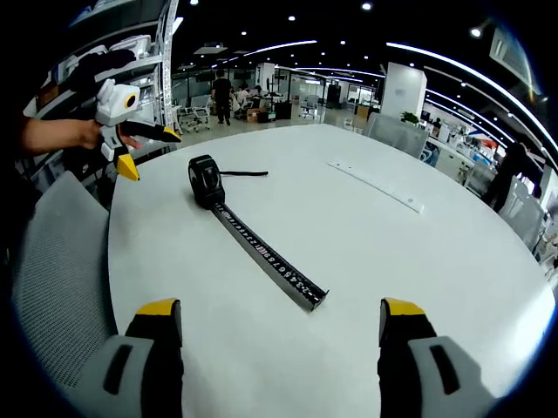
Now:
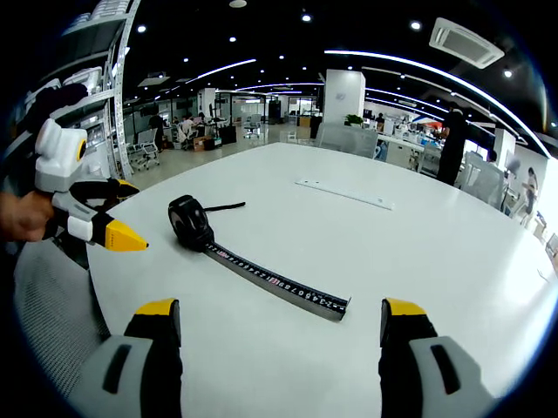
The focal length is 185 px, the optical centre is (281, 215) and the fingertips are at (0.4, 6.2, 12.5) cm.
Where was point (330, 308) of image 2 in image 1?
[304, 295]
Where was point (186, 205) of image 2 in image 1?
[201, 164]
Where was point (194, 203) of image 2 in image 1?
[211, 163]
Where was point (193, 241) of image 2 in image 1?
[203, 198]
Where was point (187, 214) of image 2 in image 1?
[201, 172]
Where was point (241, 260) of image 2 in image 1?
[240, 224]
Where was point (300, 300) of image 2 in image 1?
[278, 276]
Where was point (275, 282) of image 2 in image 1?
[261, 251]
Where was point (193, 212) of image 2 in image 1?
[206, 171]
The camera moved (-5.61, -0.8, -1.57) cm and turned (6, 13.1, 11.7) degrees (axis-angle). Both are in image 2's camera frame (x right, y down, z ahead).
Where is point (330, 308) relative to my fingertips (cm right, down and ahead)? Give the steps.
In image 1: (304, 295)
Lens distortion: large, but it has little effect on this depth
Without the rotation = (304, 295) rotated by (-6, -13.1, -11.7) degrees = (280, 316)
Parallax in x = 280 - 330 = -50 px
Pixels from centre = 280 - 281 = -1 px
Depth = (focal length * move right - pixels from centre * move ahead) / parallax = (185 * (-5.61) - (-1) * (-1.57)) / (-50) = (-1037.85 - 1.57) / (-50) = -1039.42 / (-50) = 20.8 cm
Right of the camera ~ 6.2 cm
Down from the camera ~ 11.9 cm
Offset = (right, down, depth) - fingertips = (6.2, 11.9, 20.8) - (0.4, 6.2, 12.5) = (5.8, 5.7, 8.3) cm
Between the fingers? no
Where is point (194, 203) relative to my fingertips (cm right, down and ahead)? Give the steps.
In image 1: (211, 163)
Lens distortion: small
Without the rotation = (211, 163) rotated by (-6, -13.1, -11.7) degrees = (151, 199)
Parallax in x = 151 - 194 = -43 px
Pixels from centre = 151 - 281 = -130 px
Depth = (focal length * move right - pixels from centre * move ahead) / parallax = (185 * (-5.61) - (-130) * (-1.57)) / (-43) = (-1037.85 - 204.1) / (-43) = -1241.95 / (-43) = 28.9 cm
Right of the camera ~ -14.8 cm
Down from the camera ~ -2.0 cm
Offset = (right, down, depth) - fingertips = (-14.8, -2.0, 28.9) - (0.4, 6.2, 12.5) = (-15.2, -8.2, 16.4) cm
Between the fingers? no
